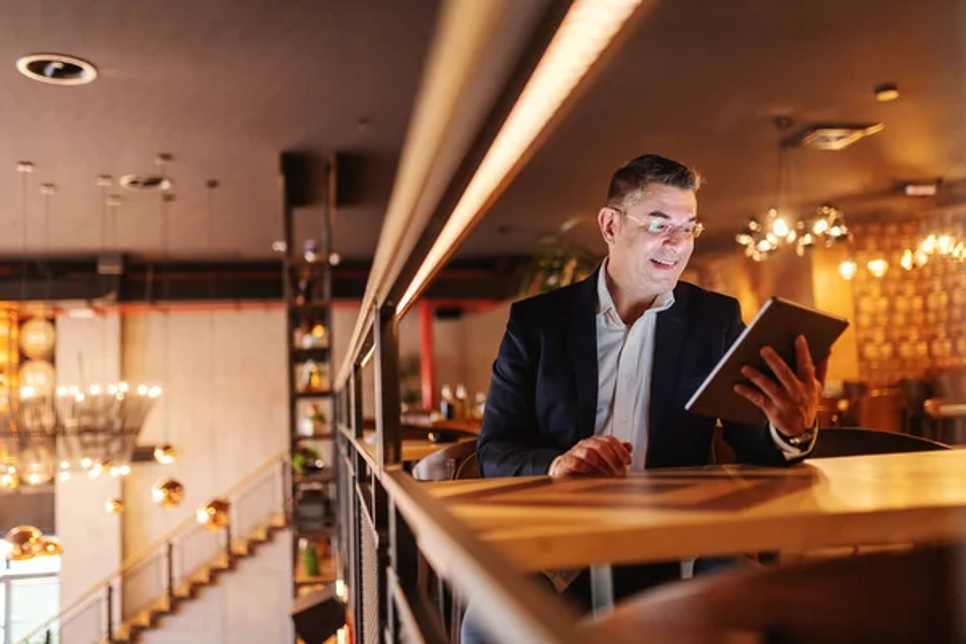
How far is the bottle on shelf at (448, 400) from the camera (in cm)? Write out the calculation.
Opposite edges: (447, 384), (447, 420)
Physical span ≈ 25.5 cm
Span in pixels = 420 − 384 = 36 px
Focal length ≈ 890 px
Distance from the camera = focal length × physical span / span in pixels = 890 × 25.5 / 36 = 630.4 cm
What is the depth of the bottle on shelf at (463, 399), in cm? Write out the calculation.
Opposite edges: (460, 384), (463, 419)
Physical span ≈ 25.9 cm
Span in pixels = √((463 − 460)² + (419 − 384)²) = 35 px
Distance from the camera = focal length × physical span / span in pixels = 890 × 25.9 / 35 = 658.6 cm
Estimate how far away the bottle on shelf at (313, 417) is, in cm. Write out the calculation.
Opposite edges: (313, 401), (313, 436)
Physical span ≈ 32.7 cm
Span in pixels = 436 − 401 = 35 px
Distance from the camera = focal length × physical span / span in pixels = 890 × 32.7 / 35 = 831.5 cm
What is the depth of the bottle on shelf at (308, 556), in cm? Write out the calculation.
Opposite edges: (307, 539), (312, 577)
Physical span ≈ 31.7 cm
Span in pixels = √((312 − 307)² + (577 − 539)²) = 38 px
Distance from the camera = focal length × physical span / span in pixels = 890 × 31.7 / 38 = 742.4 cm
